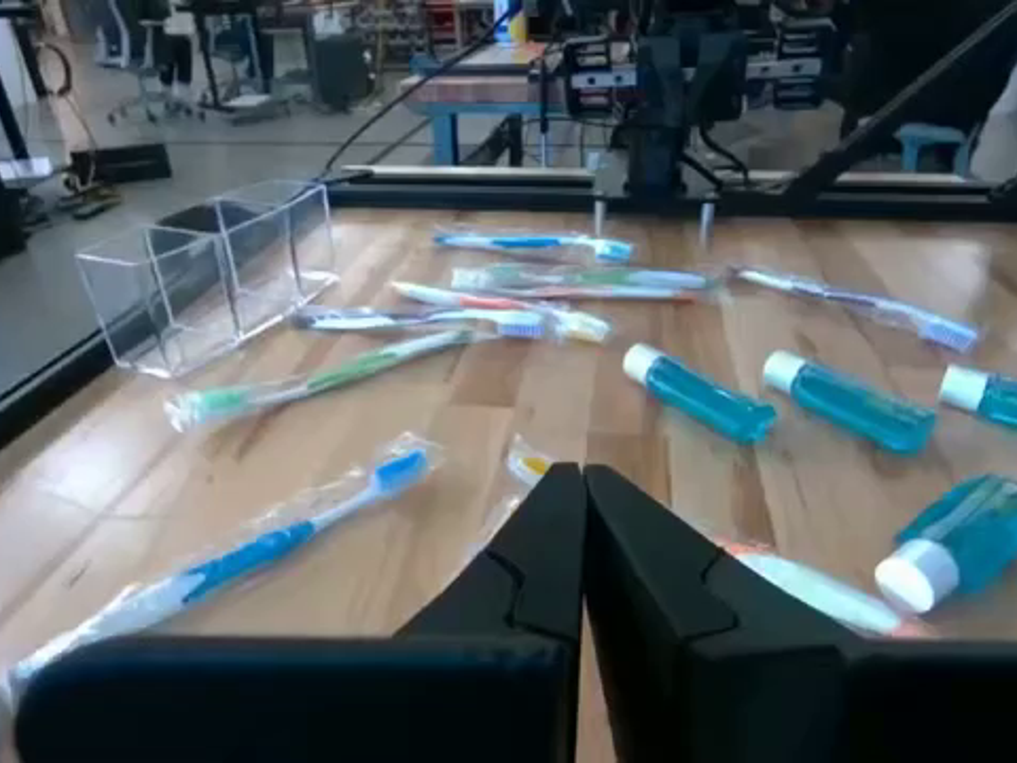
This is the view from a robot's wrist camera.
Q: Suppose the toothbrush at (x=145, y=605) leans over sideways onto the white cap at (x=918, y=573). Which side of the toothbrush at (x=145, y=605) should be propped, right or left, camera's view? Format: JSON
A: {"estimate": "right"}
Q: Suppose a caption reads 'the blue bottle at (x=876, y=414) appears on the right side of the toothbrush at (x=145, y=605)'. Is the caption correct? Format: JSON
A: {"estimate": "yes"}
